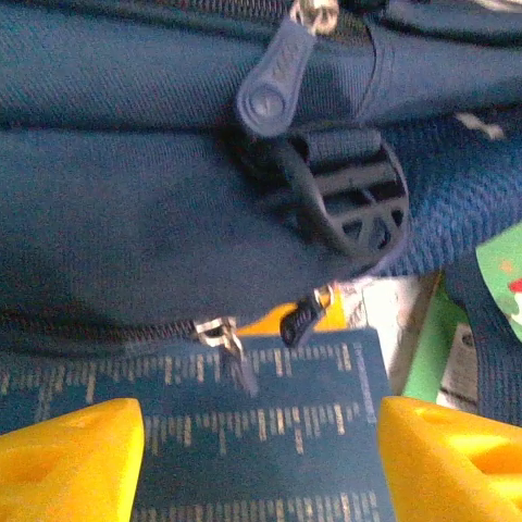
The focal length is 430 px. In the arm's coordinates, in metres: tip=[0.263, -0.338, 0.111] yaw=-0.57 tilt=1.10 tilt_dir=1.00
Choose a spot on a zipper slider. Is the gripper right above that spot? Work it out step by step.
Zipper slider: pixel (268, 95)
Going straight down, the gripper lands at: (260, 484)
Offset right in the picture ~ 0.002 m
Offset up in the picture ~ 0.061 m
Picture right, in the arm's axes = (cos(yaw), sin(yaw)) = (cos(-0.57), sin(-0.57)) = (0.842, -0.540)
Picture up, in the arm's axes = (-sin(yaw), cos(yaw)) = (0.540, 0.842)
Move = offset right * picture right + offset up * picture up = 0.002 * (0.842, -0.540) + 0.061 * (0.540, 0.842) = (0.035, 0.050) m
New position = tip + move = (0.263, -0.338) + (0.035, 0.050) = (0.298, -0.288) m
Length of the move = sqrt(0.035**2 + 0.050**2) = 0.061 m
Lined up (within 0.02 m)? 0.061 >= 0.02, so no
